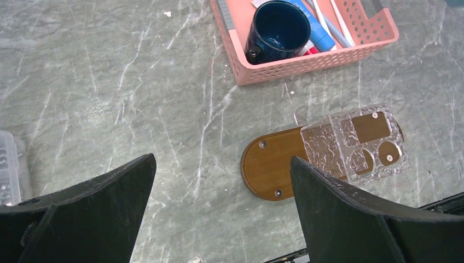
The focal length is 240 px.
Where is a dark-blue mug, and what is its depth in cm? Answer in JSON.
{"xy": [280, 27], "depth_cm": 39.9}
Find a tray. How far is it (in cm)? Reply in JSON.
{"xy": [374, 30], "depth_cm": 43.0}
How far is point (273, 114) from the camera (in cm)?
41.0
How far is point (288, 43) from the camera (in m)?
0.403
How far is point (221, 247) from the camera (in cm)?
34.5
